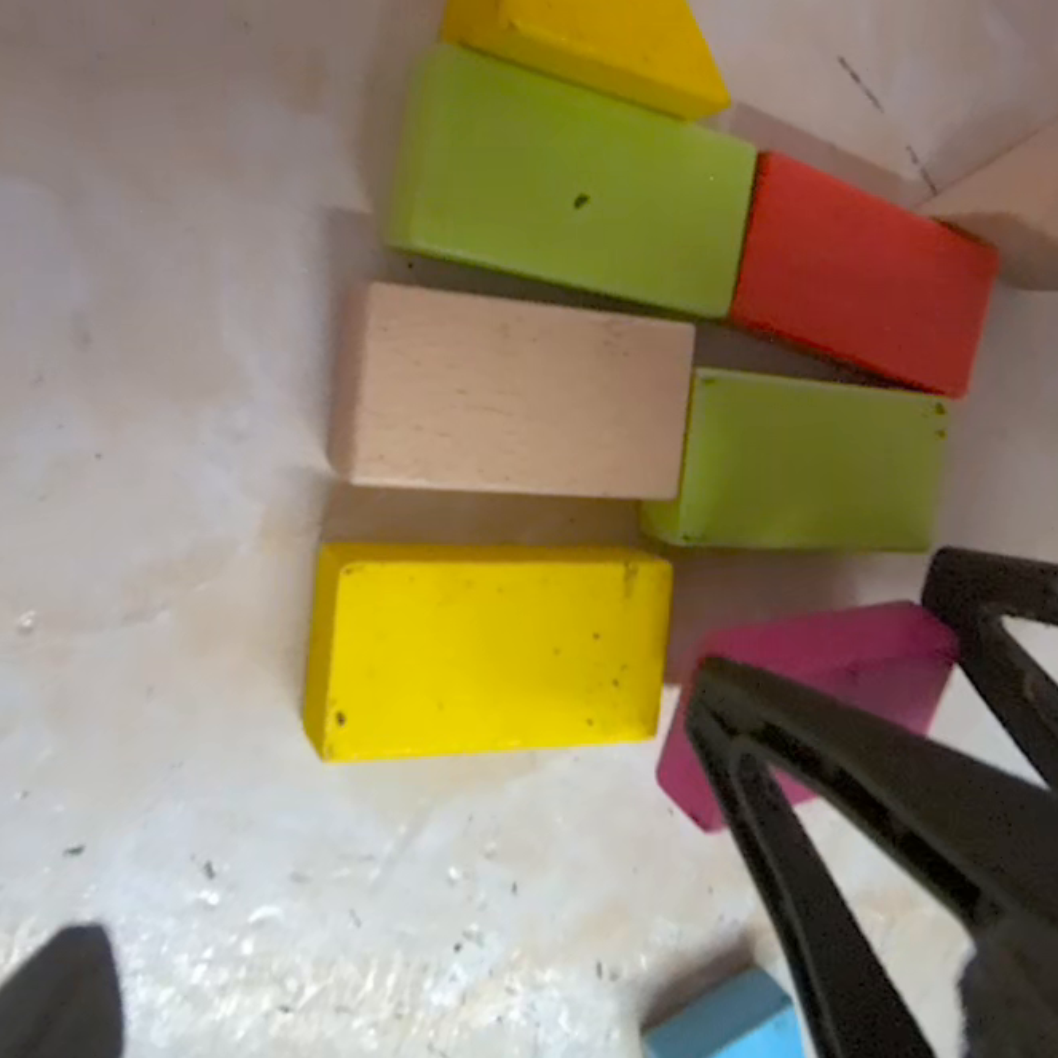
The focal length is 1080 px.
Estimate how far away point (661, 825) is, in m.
0.210
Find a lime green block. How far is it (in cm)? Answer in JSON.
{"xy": [564, 185], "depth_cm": 17.5}
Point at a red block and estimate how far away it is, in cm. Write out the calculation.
Position in the image: (862, 280)
Edge pixels: (834, 358), (888, 201)
Size in pixels = √((888 − 834)² + (358 − 201)²) = 166 px
Real size ≈ 3.0 cm
Depth = focal length × real size ÷ size in pixels = 1080 × 3.0 ÷ 166 = 19.5 cm
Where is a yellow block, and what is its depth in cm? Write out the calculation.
Position in the image: (479, 651)
Edge pixels: (486, 751), (489, 550)
Size in pixels = √((489 − 486)² + (751 − 550)²) = 201 px
Real size ≈ 3.1 cm
Depth = focal length × real size ÷ size in pixels = 1080 × 3.1 ÷ 201 = 16.7 cm
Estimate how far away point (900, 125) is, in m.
0.221
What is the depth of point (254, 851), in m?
0.176
